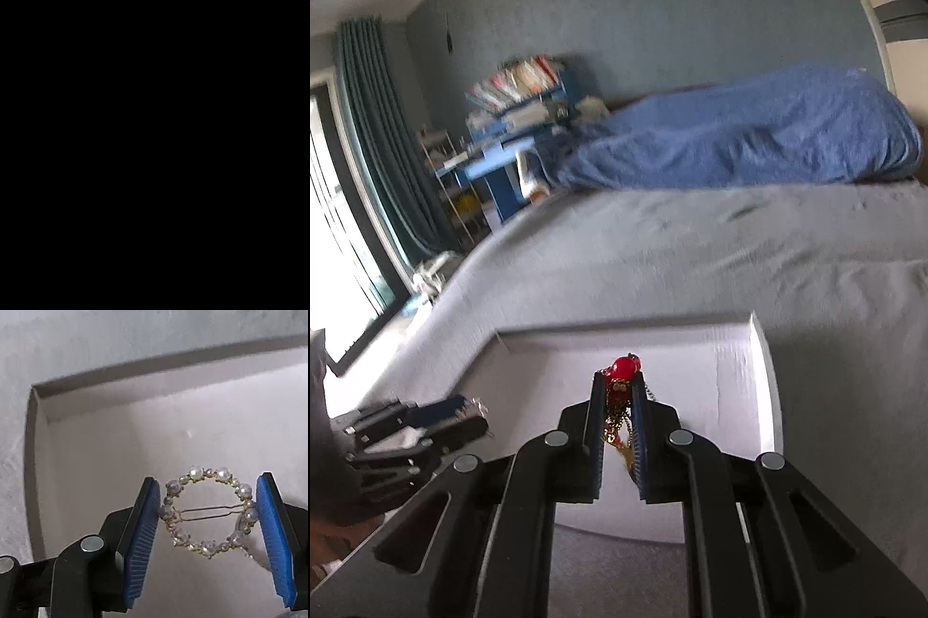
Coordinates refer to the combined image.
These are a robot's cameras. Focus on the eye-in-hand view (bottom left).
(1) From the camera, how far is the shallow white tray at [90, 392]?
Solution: ~8.8 in
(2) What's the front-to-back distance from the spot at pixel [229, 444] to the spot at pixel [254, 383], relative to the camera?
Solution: ~1.6 in
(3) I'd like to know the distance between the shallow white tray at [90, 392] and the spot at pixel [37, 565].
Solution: ~6.4 in
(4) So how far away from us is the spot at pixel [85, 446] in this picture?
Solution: ~8.5 in
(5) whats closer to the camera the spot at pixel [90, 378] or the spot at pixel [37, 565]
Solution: The spot at pixel [37, 565]
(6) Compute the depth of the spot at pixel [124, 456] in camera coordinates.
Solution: ~8.2 in
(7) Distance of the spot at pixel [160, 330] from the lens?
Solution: ~12.9 in
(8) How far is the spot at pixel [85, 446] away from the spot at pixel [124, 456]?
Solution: ~1.2 in
